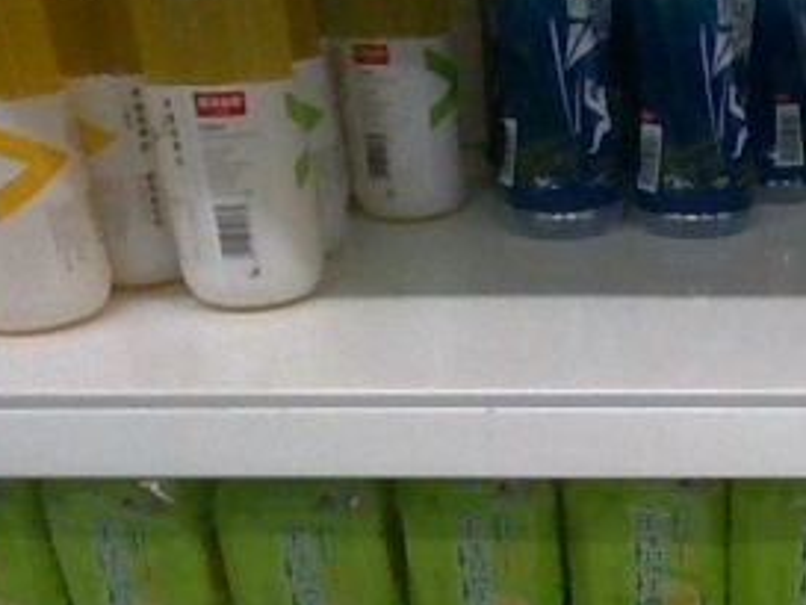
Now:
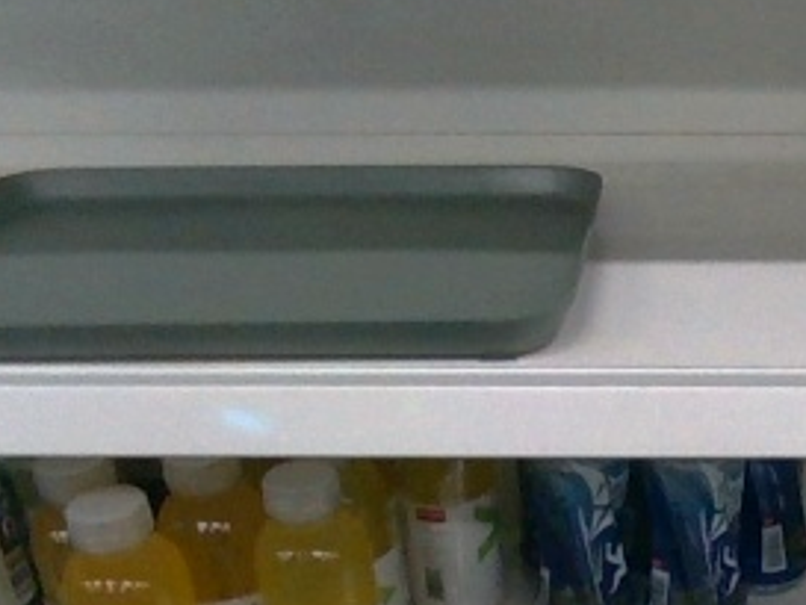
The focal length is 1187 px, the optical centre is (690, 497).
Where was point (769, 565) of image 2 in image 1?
[783, 157]
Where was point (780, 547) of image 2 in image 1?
[797, 135]
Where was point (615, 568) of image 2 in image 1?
[597, 118]
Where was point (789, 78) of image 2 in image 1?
out of view
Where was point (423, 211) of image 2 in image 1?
out of view
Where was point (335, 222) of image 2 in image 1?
out of view
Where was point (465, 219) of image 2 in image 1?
out of view
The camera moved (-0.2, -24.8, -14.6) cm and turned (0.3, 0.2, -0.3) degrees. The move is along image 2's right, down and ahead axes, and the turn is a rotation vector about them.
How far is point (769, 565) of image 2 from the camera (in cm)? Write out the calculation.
Same point in image 1: (783, 157)
Lens distortion: small
With the camera's turn undone = (783, 157) rotated by (-0.3, -0.2, 0.3) degrees = (780, 164)
Shift in y = 164 - 565 = -401 px
Pixels from centre = 164 - 497 = -333 px
Depth = (focal length * move down - pixels from centre * move ahead) / shift = (1187 * (-24.8) - (-333) * (-14.6)) / (-401) = (-29437.6 - 4861.8) / (-401) = -34299.4 / (-401) = 85.5 cm
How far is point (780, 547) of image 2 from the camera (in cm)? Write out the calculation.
Same point in image 1: (797, 135)
Lens distortion: small
With the camera's turn undone = (797, 135) rotated by (-0.3, -0.2, 0.3) degrees = (795, 142)
Shift in y = 142 - 547 = -405 px
Pixels from centre = 142 - 497 = -355 px
Depth = (focal length * move down - pixels from centre * move ahead) / shift = (1187 * (-24.8) - (-355) * (-14.6)) / (-405) = (-29437.6 - 5183) / (-405) = -34620.6 / (-405) = 85.5 cm
